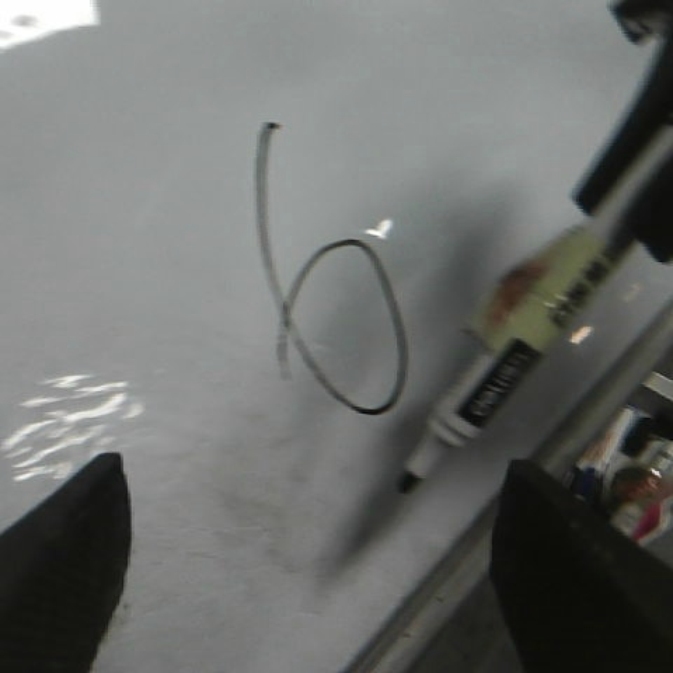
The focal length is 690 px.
> Tell me the distance from the viewpoint to the marker located at <497, 386>. Measure in mm. Roughly is fine. Just the number.
201
> Looking at this frame, should the TCP go left to align with the marker located at <497, 386>? True or false?
False
